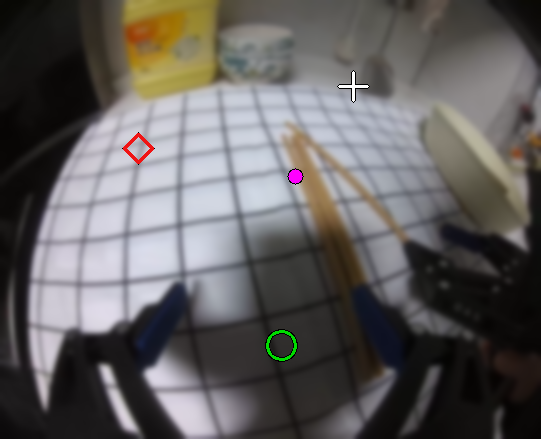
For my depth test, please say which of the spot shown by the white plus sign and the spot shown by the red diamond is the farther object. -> the spot shown by the white plus sign
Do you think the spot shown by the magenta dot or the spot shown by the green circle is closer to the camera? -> the spot shown by the green circle
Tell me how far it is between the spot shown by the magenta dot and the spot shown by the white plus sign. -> 362 millimeters
